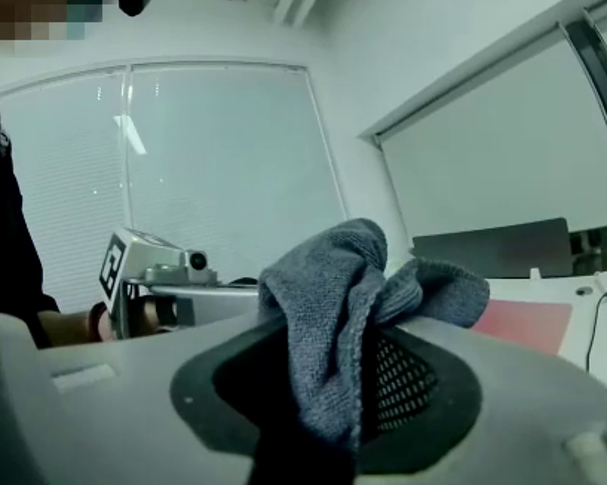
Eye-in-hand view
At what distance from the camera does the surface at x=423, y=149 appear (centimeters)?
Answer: 107.5 centimeters
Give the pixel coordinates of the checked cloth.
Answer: Not visible
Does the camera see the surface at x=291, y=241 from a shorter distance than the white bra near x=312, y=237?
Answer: Not in this picture
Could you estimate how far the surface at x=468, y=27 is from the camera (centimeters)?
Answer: 50.5 centimeters
